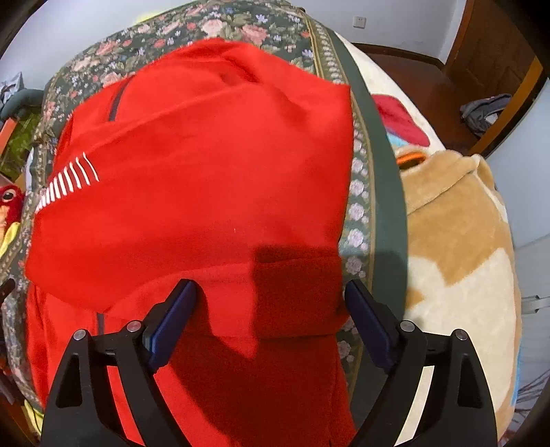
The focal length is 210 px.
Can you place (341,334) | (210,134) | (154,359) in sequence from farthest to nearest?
(210,134), (341,334), (154,359)

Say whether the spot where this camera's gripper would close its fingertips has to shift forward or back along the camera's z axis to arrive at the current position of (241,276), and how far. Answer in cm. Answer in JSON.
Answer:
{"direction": "back", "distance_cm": 2.0}

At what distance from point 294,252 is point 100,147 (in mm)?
185

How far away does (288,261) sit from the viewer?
0.112 m

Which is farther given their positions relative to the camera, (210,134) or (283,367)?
(210,134)

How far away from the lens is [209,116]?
0.441ft

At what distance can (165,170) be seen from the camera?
130 mm

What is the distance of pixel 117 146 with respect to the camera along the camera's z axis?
0.440 feet

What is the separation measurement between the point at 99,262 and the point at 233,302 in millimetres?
106

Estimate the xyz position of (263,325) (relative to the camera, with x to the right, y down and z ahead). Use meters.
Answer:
(-0.002, 0.051, 0.102)

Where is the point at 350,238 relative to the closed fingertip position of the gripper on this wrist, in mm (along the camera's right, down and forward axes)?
(53, -29, 3)

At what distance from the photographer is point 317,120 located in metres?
0.141

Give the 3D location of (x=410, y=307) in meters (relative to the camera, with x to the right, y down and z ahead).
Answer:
(0.093, 0.052, 0.109)

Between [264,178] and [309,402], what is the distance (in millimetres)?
133

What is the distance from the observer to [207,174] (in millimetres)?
128

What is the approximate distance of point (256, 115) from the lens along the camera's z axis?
134mm

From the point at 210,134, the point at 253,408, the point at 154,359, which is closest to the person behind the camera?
the point at 154,359

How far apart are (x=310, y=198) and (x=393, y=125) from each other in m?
0.174

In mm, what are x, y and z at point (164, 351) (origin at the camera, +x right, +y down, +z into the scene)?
(-42, 50, 67)

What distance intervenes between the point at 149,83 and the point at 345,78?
22.6 cm

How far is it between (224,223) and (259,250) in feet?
0.082

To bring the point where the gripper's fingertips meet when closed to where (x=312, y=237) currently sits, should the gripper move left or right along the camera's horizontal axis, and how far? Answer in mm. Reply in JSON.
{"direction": "right", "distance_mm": 24}

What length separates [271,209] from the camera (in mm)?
121

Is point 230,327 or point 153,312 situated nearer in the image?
point 153,312

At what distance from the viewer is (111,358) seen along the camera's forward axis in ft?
0.174

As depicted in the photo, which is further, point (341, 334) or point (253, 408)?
point (341, 334)

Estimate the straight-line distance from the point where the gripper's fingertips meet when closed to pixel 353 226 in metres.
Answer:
0.068
